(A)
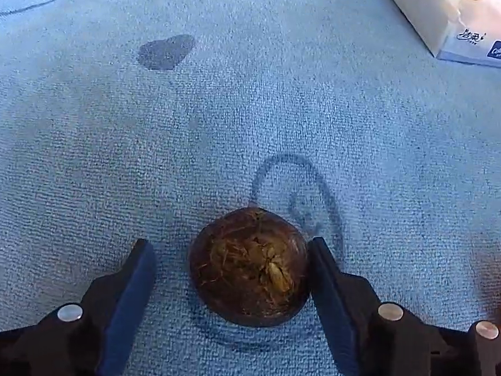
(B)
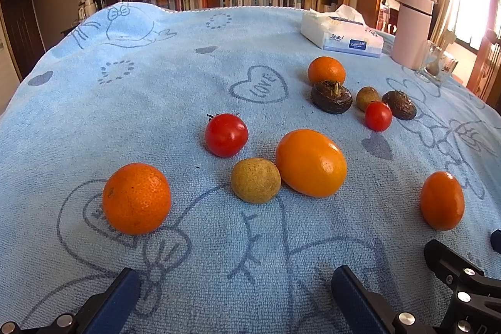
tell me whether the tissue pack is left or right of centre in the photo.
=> Right
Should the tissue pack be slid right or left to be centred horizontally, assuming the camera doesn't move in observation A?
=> Left
